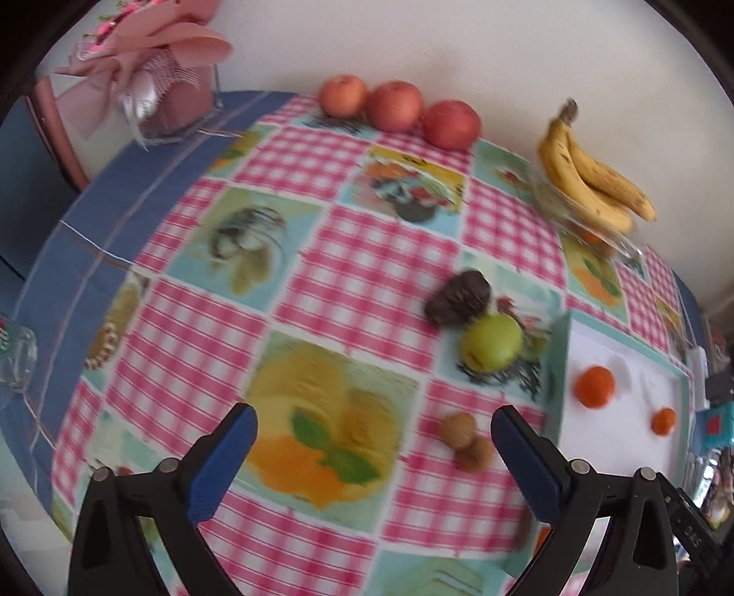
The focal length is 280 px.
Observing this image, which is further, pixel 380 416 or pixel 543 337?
pixel 543 337

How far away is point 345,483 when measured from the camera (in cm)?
16.1

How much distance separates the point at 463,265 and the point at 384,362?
0.366 ft

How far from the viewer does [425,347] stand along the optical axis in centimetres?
20.4

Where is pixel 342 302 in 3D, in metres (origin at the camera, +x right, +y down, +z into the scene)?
(-0.022, -0.015, 0.210)

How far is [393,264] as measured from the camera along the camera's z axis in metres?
0.227

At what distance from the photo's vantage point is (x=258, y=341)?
0.190 meters

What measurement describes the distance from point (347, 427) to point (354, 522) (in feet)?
0.221

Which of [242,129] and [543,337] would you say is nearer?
[543,337]

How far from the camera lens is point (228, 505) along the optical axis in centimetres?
14.3

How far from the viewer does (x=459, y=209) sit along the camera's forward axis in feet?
0.847

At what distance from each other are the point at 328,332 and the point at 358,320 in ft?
0.079

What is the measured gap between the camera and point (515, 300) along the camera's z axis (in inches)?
9.02

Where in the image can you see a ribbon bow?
(156, 69)

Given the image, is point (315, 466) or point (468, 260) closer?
point (315, 466)

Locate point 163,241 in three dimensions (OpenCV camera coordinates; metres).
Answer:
(-0.205, -0.080, 0.212)

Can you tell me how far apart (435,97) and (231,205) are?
1.075ft

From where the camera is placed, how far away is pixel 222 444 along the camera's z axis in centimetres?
7.5
